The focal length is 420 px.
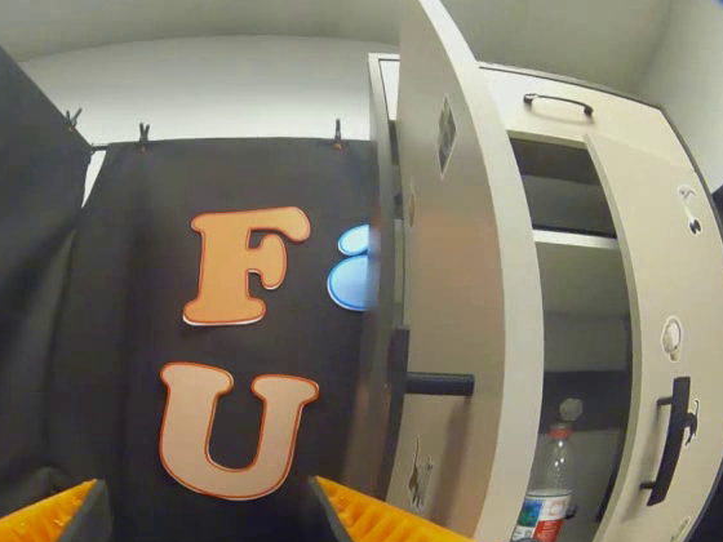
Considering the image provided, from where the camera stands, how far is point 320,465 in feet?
2.38

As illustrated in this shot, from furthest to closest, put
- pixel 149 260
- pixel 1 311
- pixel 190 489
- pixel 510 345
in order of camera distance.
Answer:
pixel 149 260, pixel 190 489, pixel 1 311, pixel 510 345

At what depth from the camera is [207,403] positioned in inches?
28.21

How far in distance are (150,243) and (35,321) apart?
1.061 ft

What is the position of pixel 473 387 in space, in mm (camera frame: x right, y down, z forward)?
(47, 50, 155)

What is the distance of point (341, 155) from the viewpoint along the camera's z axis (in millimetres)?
965

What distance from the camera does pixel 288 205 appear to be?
892 mm

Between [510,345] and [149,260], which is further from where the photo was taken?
[149,260]

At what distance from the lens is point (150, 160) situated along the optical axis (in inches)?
35.69

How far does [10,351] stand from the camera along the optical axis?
523 millimetres

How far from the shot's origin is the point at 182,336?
0.75 metres

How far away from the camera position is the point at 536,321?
133 millimetres

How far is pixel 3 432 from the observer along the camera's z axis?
46.2 centimetres

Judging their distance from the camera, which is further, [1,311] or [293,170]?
[293,170]

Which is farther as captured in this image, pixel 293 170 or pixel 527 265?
pixel 293 170

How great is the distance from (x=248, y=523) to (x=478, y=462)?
29.74 inches

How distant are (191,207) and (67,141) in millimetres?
379

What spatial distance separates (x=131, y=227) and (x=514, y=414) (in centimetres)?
91.3

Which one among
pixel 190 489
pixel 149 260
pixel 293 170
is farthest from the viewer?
pixel 293 170

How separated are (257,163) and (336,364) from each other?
21.79 inches

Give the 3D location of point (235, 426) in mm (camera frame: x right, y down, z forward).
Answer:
(-223, 341, 714)

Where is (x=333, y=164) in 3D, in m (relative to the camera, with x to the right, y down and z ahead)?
(-0.054, -0.283, 0.950)

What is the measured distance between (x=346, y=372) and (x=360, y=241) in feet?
1.00
